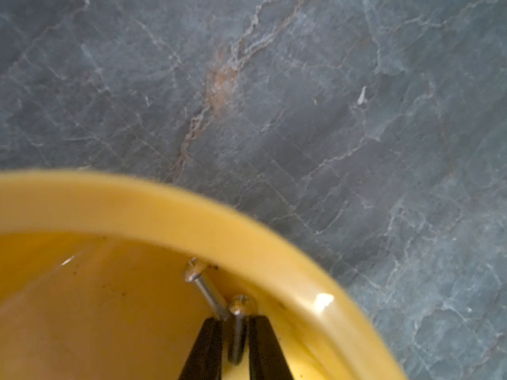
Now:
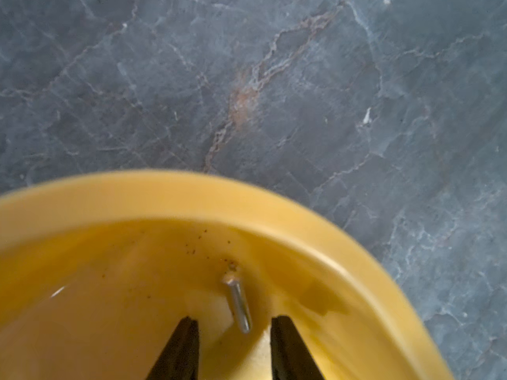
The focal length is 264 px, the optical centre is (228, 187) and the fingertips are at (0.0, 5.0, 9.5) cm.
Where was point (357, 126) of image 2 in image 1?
[351, 107]
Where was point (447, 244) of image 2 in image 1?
[451, 234]
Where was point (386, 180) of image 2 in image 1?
[382, 167]
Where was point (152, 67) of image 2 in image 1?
[119, 48]
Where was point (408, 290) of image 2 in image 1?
[406, 286]
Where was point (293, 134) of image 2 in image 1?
[278, 118]
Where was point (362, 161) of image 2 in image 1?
[356, 146]
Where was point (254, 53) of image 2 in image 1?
[233, 28]
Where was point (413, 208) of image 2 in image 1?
[413, 196]
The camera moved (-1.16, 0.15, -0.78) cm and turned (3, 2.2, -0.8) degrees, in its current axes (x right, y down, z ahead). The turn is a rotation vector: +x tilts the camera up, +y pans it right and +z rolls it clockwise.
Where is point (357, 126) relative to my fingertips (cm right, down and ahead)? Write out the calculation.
Same point in image 1: (351, 107)
Lens distortion: small
Without the rotation = (351, 107) rotated by (-3, -2.2, 0.8) degrees = (338, 125)
Parallax in x = 338 - 357 = -19 px
Pixels from centre = 338 - 228 = 110 px
Depth = (focal length * move right - pixels from centre * move ahead) / parallax = (264 * (-1.16) - 110 * (-0.78)) / (-19) = (-306.24 - (-85.8)) / (-19) = -220.44 / (-19) = 11.6 cm
Right of the camera ~ 5.7 cm
Down from the camera ~ -2.5 cm
From the fingertips = (right, down, depth) - fingertips = (5.7, -2.5, 11.6) - (0.0, 5.0, 9.5) = (5.7, -7.5, 2.1) cm
Between the fingers? no
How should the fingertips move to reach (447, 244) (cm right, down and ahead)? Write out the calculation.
Same point in image 1: (451, 234)
Lens distortion: small
Without the rotation = (451, 234) rotated by (-3, -2.2, 0.8) degrees = (436, 250)
Parallax in x = 436 - 447 = -11 px
Pixels from centre = 436 - 228 = 208 px
Depth = (focal length * move right - pixels from centre * move ahead) / parallax = (264 * (-1.16) - 208 * (-0.78)) / (-11) = (-306.24 - (-162.24)) / (-11) = -144 / (-11) = 13.1 cm
Right of the camera = (x - centre x) * depth / focal length = (447 - 228) * 13.1 / 264 = 10.9 cm
Down from the camera = (y - centre y) * depth / focal length = (244 - 187) * 13.1 / 264 = 2.8 cm
From the fingertips = (right, down, depth) - fingertips = (10.9, 2.8, 13.1) - (0.0, 5.0, 9.5) = (10.9, -2.2, 3.6) cm
Between the fingers? no
